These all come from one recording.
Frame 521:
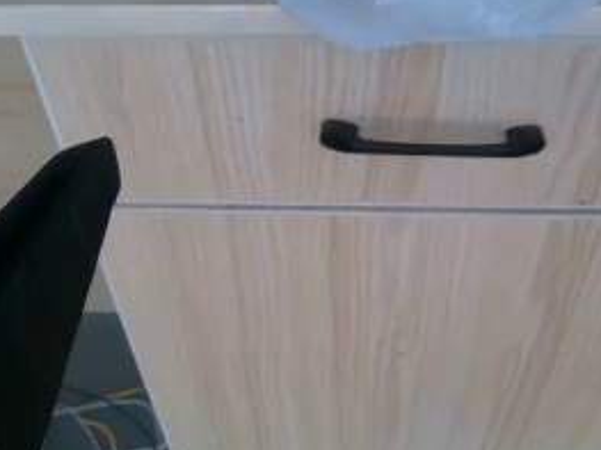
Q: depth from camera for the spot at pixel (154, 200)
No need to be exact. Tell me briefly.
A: The camera is 19 in from the spot at pixel (154, 200).
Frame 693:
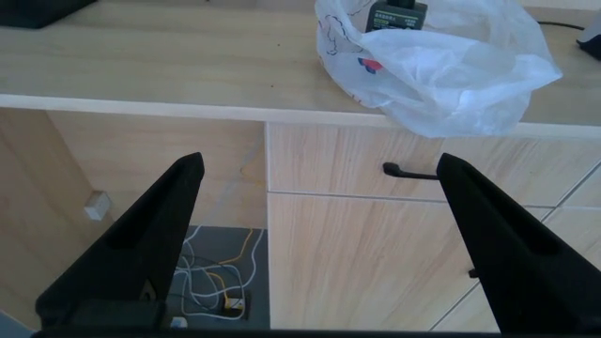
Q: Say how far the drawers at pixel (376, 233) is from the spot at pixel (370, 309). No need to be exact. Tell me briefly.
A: approx 13 in
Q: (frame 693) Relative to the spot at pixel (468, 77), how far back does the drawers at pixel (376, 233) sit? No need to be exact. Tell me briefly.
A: Looks like 10 in.
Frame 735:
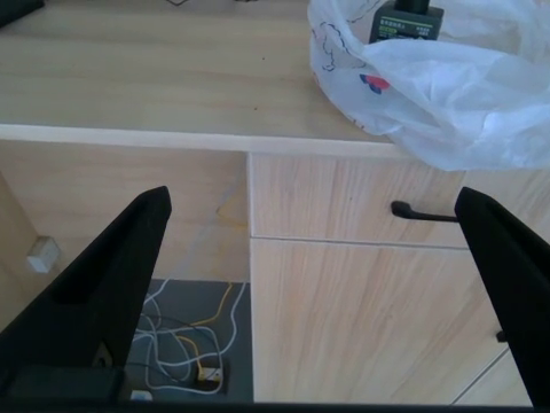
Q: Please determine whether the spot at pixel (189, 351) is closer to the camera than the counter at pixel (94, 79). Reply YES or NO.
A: NO
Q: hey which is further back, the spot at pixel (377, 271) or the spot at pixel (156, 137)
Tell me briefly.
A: The spot at pixel (377, 271) is deeper.
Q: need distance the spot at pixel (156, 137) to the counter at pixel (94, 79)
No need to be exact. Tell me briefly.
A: Around 6 in, point to point.
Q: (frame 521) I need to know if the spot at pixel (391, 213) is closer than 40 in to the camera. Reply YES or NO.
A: YES
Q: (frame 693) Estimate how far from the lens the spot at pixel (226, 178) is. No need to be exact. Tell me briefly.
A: The depth is 42 in.
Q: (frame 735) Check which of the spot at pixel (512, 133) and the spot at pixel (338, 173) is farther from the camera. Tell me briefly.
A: The spot at pixel (338, 173) is further away.
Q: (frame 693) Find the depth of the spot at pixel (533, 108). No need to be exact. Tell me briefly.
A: About 15 in.
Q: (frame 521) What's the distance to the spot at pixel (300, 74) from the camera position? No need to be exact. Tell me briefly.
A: That's 16 in.
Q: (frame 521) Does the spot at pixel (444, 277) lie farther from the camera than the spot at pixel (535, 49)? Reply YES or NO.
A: YES
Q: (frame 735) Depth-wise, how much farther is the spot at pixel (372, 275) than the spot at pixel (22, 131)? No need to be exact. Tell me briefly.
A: Looks like 5 in.
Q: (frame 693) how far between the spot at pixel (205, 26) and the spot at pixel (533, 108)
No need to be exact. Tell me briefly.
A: I get 20 in.
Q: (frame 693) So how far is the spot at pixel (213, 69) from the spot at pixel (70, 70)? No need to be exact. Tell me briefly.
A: My estimate is 7 in.
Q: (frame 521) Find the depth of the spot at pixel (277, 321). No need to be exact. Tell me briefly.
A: Maybe 22 in.
